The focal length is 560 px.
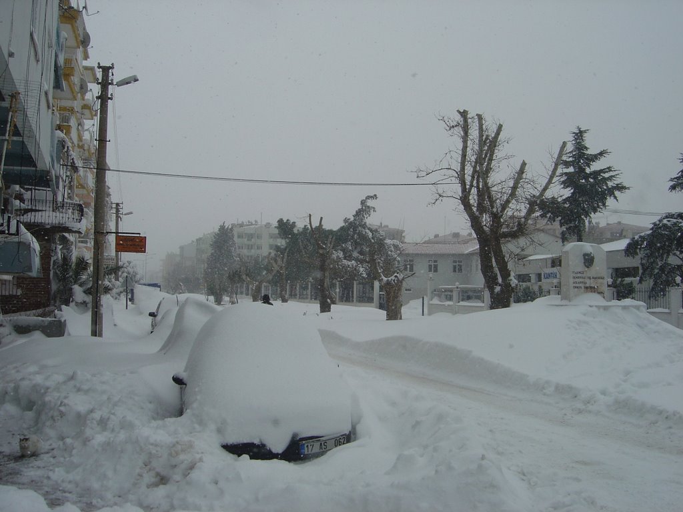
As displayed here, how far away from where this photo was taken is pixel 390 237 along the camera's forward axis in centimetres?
7038

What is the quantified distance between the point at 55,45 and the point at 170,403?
12.8 meters

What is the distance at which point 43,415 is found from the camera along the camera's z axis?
643cm

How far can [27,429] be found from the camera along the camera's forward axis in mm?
6391

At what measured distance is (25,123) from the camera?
1071 centimetres

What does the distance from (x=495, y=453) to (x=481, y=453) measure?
108cm

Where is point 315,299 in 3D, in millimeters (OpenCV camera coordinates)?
(-2529, 4303, 54750)

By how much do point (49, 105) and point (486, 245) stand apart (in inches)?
581

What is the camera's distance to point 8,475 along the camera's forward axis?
17.0ft

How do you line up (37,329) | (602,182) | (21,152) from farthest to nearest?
(602,182) > (37,329) > (21,152)

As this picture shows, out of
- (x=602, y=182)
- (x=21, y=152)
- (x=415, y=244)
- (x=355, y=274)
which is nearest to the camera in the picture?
(x=21, y=152)

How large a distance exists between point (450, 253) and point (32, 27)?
154 feet

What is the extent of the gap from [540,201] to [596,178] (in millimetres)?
16703

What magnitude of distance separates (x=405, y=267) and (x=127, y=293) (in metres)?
22.2

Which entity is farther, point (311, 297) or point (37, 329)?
point (311, 297)

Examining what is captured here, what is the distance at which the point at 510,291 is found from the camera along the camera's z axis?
797 inches

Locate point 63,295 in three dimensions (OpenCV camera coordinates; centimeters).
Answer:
(-1168, 164, 2338)

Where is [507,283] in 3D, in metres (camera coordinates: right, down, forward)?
(6.06, 0.99, 20.31)

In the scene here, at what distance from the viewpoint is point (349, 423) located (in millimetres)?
5703

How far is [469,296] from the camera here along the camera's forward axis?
3762cm

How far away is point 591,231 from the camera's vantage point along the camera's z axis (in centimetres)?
5559

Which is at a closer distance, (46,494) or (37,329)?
(46,494)

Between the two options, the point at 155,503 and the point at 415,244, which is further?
the point at 415,244
